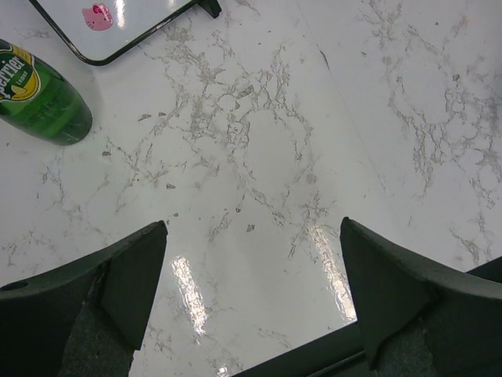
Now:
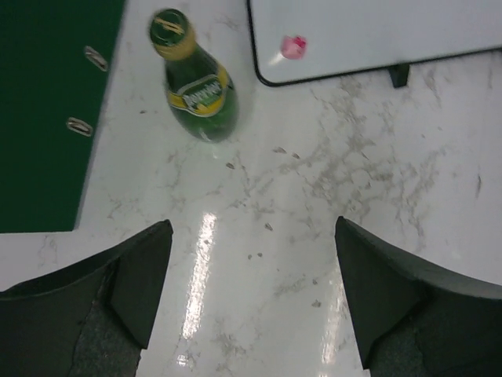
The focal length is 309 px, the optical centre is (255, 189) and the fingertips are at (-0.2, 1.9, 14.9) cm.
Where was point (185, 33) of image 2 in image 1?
out of view
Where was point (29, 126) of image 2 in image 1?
out of view
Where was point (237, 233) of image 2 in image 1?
[144, 208]
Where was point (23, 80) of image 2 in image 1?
out of view
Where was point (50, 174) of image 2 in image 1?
out of view
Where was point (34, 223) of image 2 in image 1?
out of view
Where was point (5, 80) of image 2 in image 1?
out of view
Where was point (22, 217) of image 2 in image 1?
out of view
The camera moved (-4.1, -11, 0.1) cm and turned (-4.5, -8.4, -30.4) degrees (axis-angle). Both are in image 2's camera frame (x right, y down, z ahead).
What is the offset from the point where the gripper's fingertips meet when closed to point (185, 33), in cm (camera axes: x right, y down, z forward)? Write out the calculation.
Same point in image 1: out of view, so can't triangulate
Depth by eye: about 18.7 cm
Right of the camera: about -4.3 cm
Down from the camera: about -9.6 cm
From the fingertips = (right, down, depth) - fingertips = (-4.3, -9.6, 18.7) - (-0.2, 1.9, 14.9) = (-4.1, -11.5, 3.8) cm
If I closed now, would that point be between the fingertips? no
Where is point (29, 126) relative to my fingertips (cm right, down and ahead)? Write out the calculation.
Same point in image 1: out of view, so can't triangulate
Depth by eye: about 27.4 cm
Right of the camera: about -20.4 cm
Down from the camera: about -5.7 cm
From the fingertips = (right, down, depth) - fingertips = (-20.4, -5.7, 27.4) - (-0.2, 1.9, 14.9) = (-20.2, -7.6, 12.5) cm
If I closed now, would that point be between the fingertips? no
